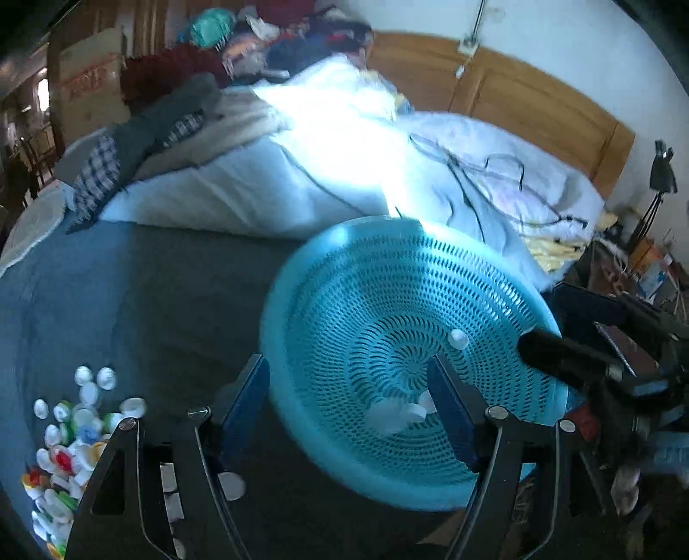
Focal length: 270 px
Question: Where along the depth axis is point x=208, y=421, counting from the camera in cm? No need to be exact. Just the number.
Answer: 7

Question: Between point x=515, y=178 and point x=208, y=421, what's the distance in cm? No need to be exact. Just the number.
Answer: 89

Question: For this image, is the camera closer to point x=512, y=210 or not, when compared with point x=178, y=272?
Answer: Nope

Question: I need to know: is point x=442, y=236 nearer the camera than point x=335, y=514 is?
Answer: Nope

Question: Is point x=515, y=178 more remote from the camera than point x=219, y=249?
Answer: Yep

